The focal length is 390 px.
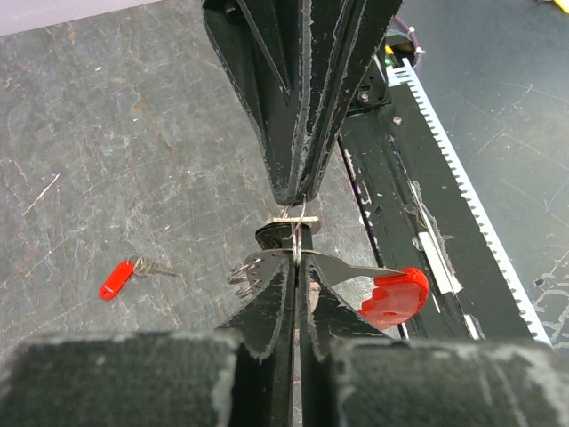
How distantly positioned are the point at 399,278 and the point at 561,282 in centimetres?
29.8

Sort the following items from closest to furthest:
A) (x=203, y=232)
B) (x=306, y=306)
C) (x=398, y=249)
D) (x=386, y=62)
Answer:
(x=306, y=306), (x=398, y=249), (x=203, y=232), (x=386, y=62)

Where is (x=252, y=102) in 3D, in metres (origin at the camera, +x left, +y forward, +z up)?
(0.012, 0.143, 0.041)

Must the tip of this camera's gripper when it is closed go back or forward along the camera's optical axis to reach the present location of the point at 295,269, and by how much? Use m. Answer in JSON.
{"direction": "back", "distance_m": 0.018}

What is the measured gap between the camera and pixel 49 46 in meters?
0.67

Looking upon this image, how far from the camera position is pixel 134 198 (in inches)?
19.21

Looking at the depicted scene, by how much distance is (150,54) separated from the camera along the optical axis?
2.038 ft

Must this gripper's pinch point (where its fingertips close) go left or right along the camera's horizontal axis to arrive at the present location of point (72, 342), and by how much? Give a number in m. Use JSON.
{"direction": "left", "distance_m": 0.024}

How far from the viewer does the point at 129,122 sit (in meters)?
0.55

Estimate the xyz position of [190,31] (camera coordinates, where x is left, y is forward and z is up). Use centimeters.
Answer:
(15.3, 63.7, 29.9)

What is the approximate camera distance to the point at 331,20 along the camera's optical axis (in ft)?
0.35

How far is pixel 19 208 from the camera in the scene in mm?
505

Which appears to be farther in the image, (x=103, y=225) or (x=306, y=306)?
(x=103, y=225)

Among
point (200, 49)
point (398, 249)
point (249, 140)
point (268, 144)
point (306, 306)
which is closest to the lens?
point (306, 306)

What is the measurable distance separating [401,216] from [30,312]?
1.390 feet

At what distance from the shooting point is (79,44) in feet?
2.16

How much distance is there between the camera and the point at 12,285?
45.3 centimetres

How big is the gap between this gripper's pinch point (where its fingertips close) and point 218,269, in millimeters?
291

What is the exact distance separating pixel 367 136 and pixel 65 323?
40.8cm

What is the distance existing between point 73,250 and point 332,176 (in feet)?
1.05

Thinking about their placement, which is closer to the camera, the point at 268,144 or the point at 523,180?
the point at 268,144

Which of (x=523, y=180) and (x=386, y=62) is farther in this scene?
(x=386, y=62)

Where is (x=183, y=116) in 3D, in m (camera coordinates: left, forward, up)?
(0.141, 0.546, 0.136)

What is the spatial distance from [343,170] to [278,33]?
13.68 inches

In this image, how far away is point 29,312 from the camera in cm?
43.3

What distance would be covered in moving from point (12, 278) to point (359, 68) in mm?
493

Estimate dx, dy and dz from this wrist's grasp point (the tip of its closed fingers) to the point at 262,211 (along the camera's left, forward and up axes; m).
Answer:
(0.030, 0.305, 0.022)
